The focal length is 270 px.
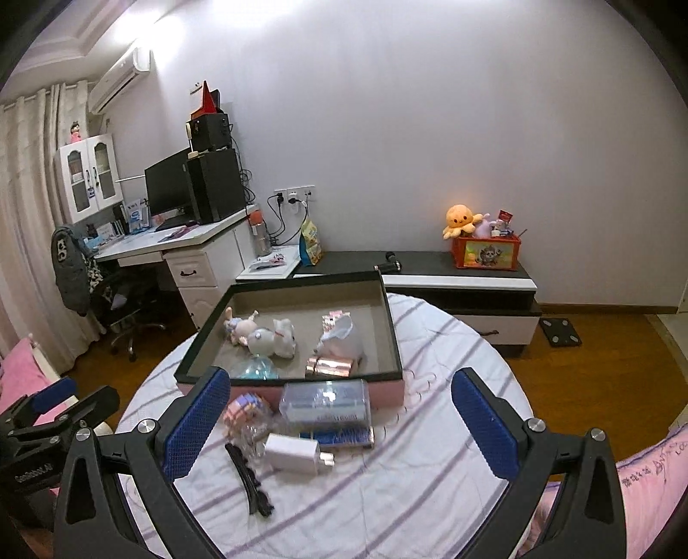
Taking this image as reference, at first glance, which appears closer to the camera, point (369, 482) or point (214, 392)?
point (214, 392)

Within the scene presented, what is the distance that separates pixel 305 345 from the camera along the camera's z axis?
389mm

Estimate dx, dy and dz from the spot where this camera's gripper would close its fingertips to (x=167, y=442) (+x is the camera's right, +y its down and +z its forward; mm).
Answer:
(-51, 6, -73)

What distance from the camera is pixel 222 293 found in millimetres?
1208

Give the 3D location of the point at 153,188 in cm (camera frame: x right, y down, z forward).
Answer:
(-126.5, -72.6, 137.6)

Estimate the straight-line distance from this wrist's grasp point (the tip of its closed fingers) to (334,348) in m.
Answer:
0.188

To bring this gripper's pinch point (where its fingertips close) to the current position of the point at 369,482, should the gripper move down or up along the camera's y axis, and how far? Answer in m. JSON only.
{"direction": "down", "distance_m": 0.142}

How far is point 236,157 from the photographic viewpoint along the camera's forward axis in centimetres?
126.1

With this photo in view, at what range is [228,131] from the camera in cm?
116.3

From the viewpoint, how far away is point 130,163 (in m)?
1.490

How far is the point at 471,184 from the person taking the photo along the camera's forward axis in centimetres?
114.1

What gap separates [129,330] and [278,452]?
203.5 centimetres

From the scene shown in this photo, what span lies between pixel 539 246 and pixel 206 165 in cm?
182.6

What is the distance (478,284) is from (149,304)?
201.7cm

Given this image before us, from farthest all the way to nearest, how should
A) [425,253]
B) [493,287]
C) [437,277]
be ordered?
[425,253], [437,277], [493,287]

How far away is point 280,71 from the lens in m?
1.018

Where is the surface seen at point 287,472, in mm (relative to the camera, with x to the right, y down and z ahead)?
(-53, 181, 223)

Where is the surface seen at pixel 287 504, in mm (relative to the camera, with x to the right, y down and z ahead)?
(-48, 199, 190)

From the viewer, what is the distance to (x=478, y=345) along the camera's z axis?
33.8cm

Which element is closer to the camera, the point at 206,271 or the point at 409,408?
the point at 409,408

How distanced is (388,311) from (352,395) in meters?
0.145

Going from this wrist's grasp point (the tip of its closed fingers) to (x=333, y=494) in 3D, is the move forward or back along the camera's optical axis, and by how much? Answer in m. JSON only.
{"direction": "forward", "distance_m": 0.069}

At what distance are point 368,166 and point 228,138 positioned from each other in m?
0.784

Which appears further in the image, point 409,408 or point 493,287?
point 493,287

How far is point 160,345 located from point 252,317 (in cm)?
165.0

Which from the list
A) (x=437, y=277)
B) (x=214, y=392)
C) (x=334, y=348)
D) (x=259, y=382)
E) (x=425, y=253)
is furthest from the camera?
(x=425, y=253)

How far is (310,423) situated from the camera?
0.812 feet
